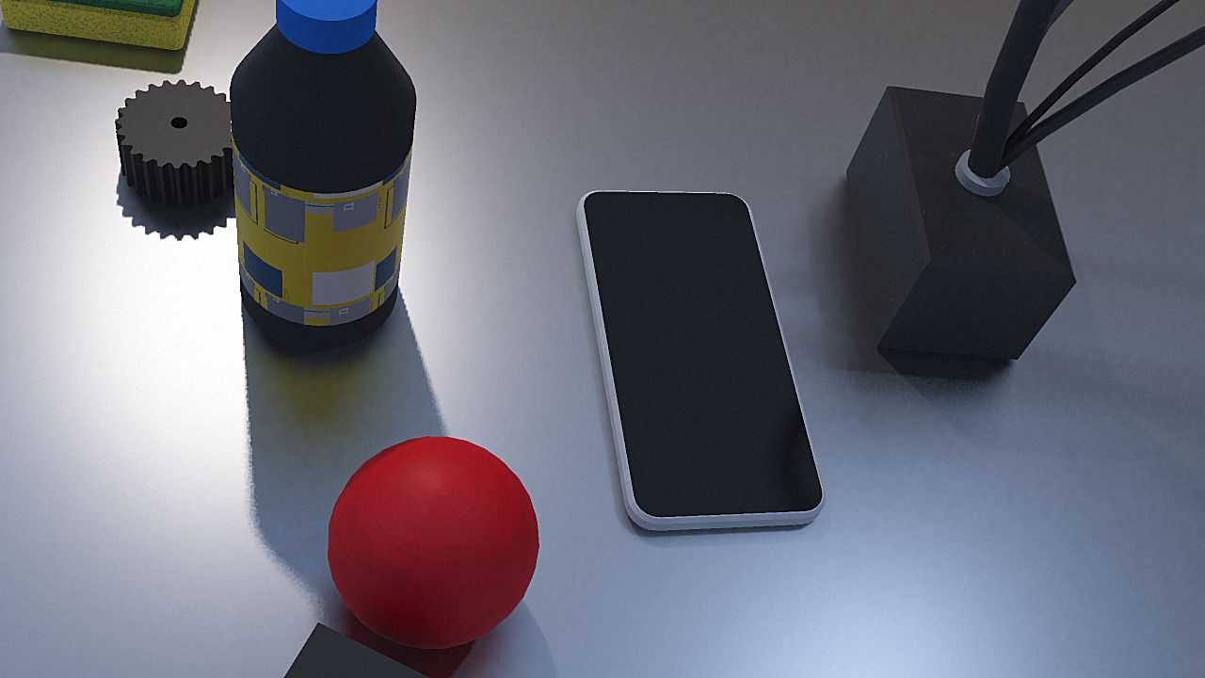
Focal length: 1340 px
(1) Roughly how far is the gear seen at [176, 143] from the phone seen at [696, 363] in the actual scene? (in inches)
Solution: ~8.5 inches
(2) Range to the gear seen at [176, 143]? (in inches)
Solution: ~20.3 inches
(3) Estimate the camera's range to the ball seen at [433, 542]. (in inches)
Solution: ~15.5 inches
(4) How far does the phone seen at [696, 363] lie from the point of view of this shot? (in inches)
Solution: ~20.4 inches
